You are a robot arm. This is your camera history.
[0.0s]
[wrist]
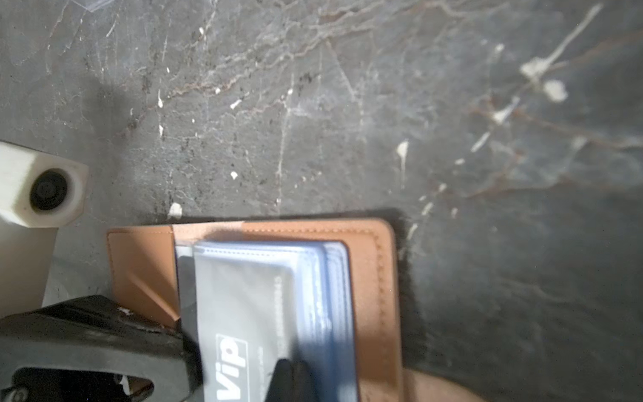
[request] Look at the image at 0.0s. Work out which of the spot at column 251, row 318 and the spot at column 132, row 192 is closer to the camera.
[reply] spot at column 251, row 318
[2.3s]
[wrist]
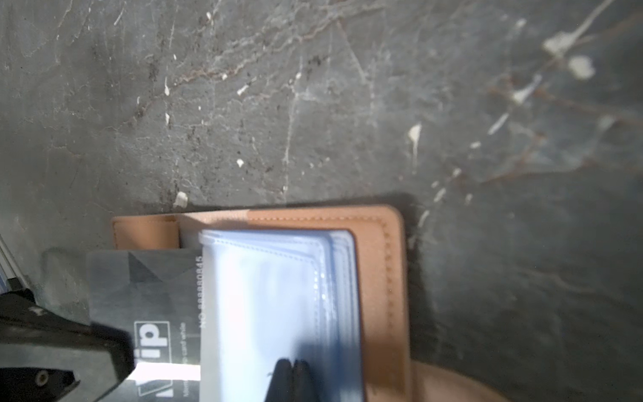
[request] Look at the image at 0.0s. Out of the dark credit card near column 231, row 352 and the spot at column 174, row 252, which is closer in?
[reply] dark credit card near column 231, row 352
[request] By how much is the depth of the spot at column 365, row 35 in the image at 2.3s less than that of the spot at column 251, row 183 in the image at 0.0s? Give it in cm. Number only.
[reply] 2.5
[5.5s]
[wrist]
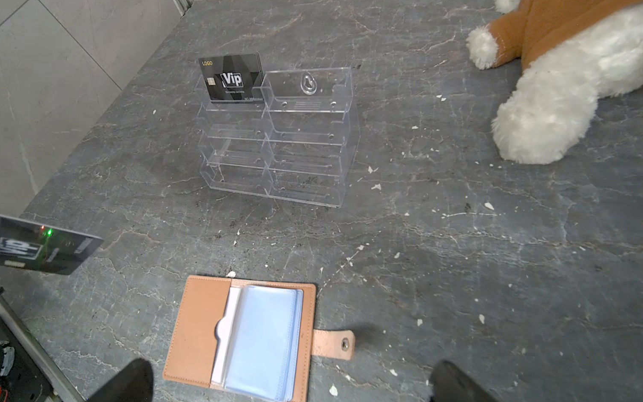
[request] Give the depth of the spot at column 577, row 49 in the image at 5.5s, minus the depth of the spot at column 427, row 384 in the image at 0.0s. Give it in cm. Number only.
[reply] 21.1
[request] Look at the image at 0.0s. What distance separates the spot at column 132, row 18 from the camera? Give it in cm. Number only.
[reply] 14.2
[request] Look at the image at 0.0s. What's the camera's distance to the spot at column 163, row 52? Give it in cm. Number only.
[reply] 13.2
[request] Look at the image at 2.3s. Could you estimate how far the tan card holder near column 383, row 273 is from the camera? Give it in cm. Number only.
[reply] 7.9
